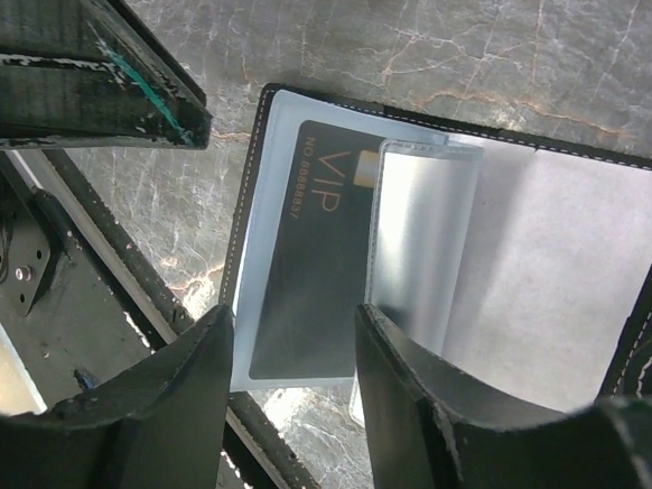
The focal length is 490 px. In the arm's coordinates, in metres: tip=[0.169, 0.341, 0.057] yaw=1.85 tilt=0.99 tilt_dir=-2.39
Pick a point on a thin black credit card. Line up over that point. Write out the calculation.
Thin black credit card: at (315, 291)
Spot straight below the gripper: (339, 303)
Offset right in the image ≈ -0.008 m
Offset up in the image ≈ 0.005 m
Image right, in the arm's axes = (cos(yaw), sin(yaw)) = (cos(1.85), sin(1.85)) = (-0.276, 0.961)
Image up, in the arm's axes = (-sin(yaw), cos(yaw)) = (-0.961, -0.276)
Move = offset right × image right + offset up × image up = -0.008 × (-0.276, 0.961) + 0.005 × (-0.961, -0.276) = (-0.003, -0.009) m
New position = tip + move = (0.169, 0.341) + (-0.003, -0.009) = (0.166, 0.332) m
Length of the move = √((-0.003)² + (-0.009)²) = 0.009 m
Lined up to begin with (within 0.02 m)? 0.009 < 0.02, so yes
